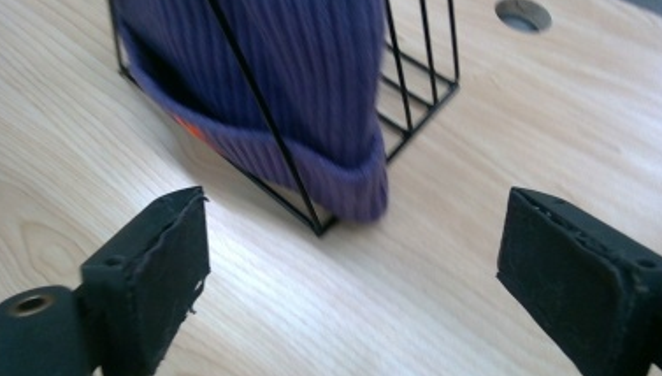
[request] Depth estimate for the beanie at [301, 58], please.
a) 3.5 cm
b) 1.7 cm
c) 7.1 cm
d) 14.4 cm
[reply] d
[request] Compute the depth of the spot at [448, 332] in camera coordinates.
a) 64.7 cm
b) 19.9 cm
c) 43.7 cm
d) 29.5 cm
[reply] b
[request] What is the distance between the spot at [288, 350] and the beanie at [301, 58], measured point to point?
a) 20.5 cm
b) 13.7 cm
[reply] b
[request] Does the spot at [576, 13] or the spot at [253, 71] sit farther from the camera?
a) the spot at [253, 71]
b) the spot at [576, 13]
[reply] b
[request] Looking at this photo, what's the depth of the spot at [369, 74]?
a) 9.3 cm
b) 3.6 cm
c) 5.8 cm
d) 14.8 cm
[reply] d
